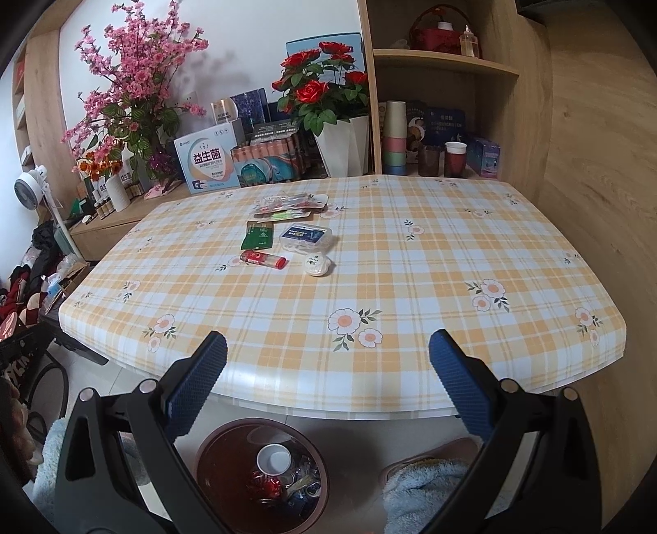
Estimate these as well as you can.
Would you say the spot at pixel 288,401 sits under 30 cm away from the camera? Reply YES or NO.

YES

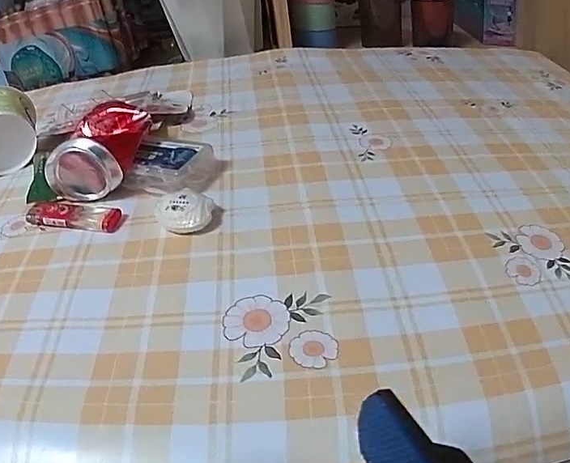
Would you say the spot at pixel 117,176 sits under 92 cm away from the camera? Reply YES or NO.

YES

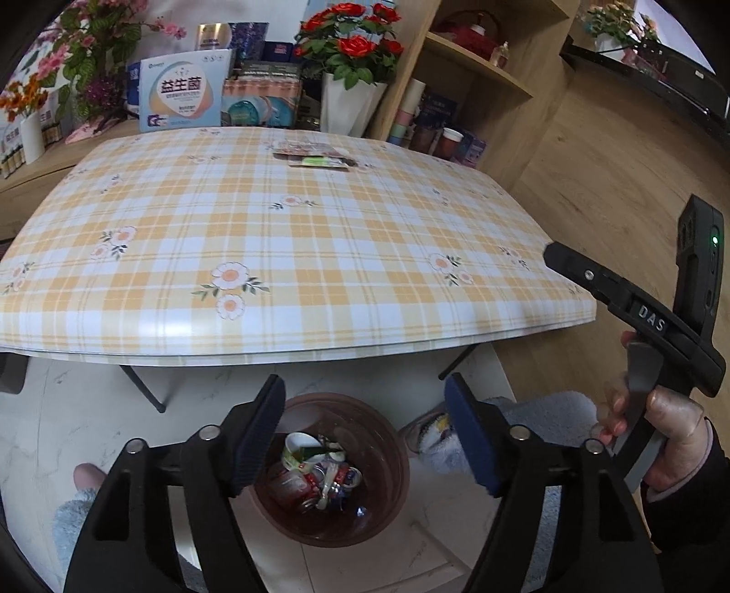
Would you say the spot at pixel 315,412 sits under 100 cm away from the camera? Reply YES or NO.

YES

